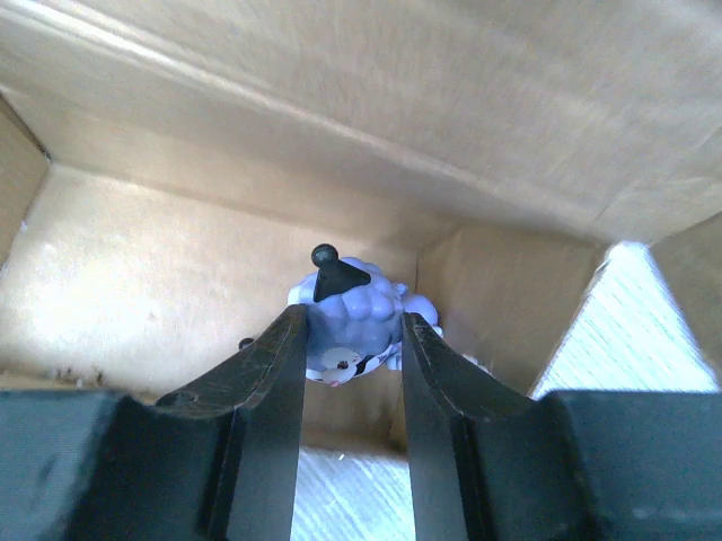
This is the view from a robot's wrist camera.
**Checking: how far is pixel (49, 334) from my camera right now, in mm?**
About 182 mm from the camera.

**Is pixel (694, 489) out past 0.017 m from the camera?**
yes

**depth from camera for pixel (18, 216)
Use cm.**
19.2 cm from the camera.

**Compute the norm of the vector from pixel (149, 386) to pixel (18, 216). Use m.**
Roughly 0.096 m in a straight line.

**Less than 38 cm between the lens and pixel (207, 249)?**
yes

